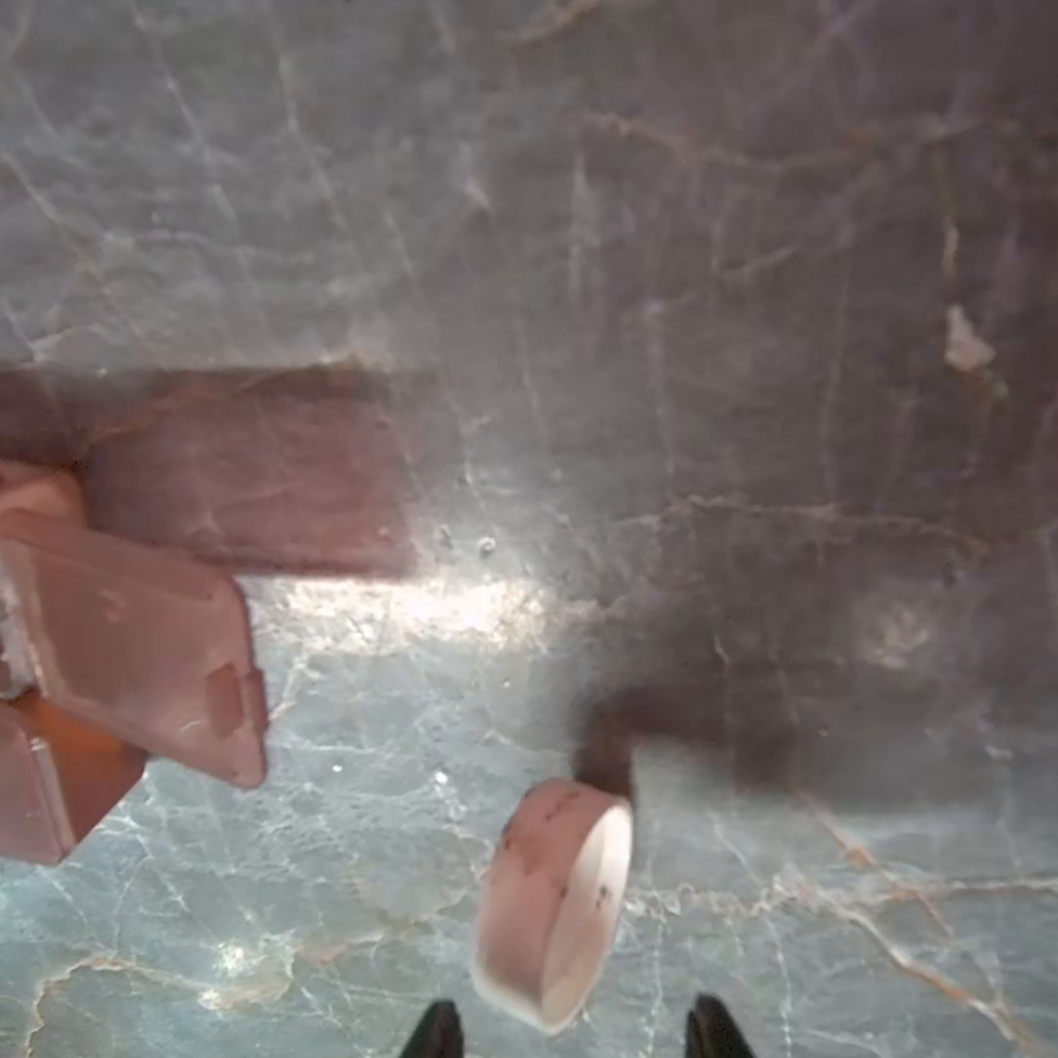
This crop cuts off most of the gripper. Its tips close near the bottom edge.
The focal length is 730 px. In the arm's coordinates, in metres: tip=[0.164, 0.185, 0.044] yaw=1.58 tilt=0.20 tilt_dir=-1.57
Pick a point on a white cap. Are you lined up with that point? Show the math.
White cap: at (556, 901)
Where the gripper would land: (578, 950)
Error right in the image ~ -0.003 m
Error up in the image ~ 0.013 m
Image right, in the arm's axes = (cos(yaw), sin(yaw)) = (cos(1.58), sin(1.58)) = (-0.009, 1.000)
Image up, in the arm's axes = (-sin(yaw), cos(yaw)) = (-1.000, -0.009)
Move = error right * image right + error up * image up = -0.003 * (-0.009, 1.000) + 0.013 * (-1.000, -0.009) = (-0.013, -0.003) m
Target = tip + move = (0.164, 0.185) + (-0.013, -0.003) = (0.151, 0.182) m
Distance to move = sqrt((-0.013)**2 + (-0.003)**2) = 0.013 m
Lined up (within 0.02 m)? 0.013 < 0.02, so yes
